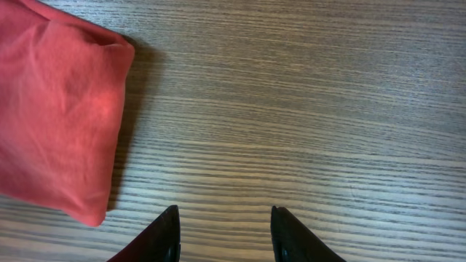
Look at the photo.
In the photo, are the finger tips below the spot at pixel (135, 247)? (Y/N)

N.

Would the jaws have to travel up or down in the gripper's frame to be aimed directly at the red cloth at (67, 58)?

Up.

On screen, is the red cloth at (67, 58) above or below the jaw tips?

Above.

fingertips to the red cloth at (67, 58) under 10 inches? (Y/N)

Y.

